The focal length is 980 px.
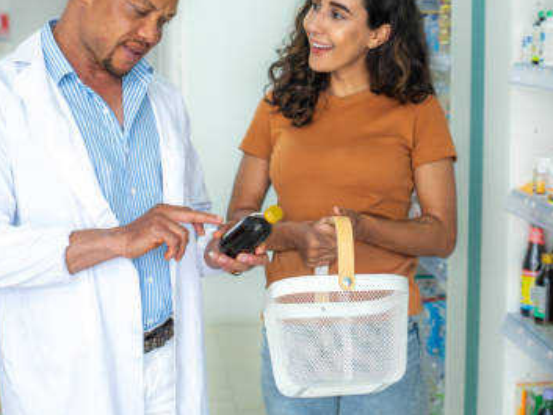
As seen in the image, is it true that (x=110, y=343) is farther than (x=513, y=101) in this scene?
No

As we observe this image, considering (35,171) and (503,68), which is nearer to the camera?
(35,171)

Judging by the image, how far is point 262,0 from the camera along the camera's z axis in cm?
626

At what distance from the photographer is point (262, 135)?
2425 mm

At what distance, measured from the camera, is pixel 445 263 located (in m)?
3.35

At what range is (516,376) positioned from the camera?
2957 mm

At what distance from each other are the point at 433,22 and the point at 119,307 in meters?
2.09

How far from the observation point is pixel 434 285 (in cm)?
394

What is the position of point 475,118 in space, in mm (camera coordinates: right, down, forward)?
(636, -285, 3099)

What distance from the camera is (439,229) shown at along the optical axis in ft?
7.45

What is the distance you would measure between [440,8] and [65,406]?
219 cm

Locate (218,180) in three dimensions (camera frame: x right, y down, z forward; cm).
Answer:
(-37, -17, 635)

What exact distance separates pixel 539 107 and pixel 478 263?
57 centimetres

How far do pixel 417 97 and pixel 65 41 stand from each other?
83cm

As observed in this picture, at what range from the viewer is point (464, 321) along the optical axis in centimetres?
325

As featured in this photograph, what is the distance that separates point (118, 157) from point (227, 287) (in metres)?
4.37

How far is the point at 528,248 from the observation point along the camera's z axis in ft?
9.42

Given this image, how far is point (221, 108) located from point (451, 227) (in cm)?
410

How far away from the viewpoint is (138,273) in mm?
2123

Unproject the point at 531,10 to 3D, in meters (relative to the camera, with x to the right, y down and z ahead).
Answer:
(0.74, -0.57, 2.79)

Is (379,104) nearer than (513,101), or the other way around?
(379,104)
